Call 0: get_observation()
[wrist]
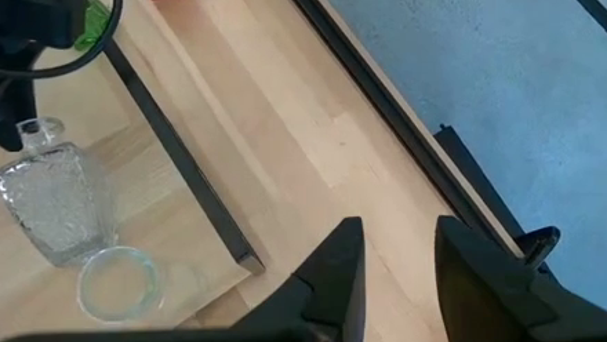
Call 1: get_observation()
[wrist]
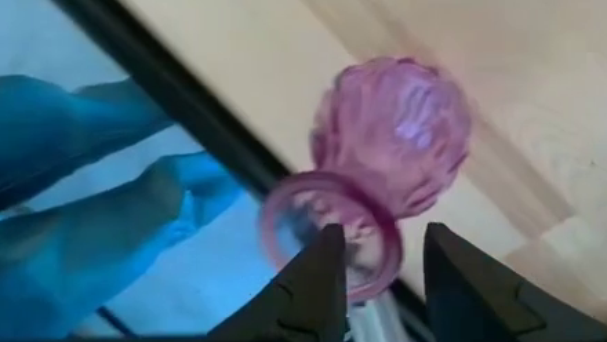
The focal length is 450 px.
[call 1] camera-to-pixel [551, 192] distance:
8 inches.
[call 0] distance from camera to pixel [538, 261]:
18 inches.
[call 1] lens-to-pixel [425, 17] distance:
7 inches.
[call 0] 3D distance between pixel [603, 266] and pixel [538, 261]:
44 inches.
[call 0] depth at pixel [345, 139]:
20 inches.
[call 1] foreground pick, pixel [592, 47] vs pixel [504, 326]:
Pixel [504, 326].
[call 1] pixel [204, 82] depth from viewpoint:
10 inches.
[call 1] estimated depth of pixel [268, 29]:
8 inches.
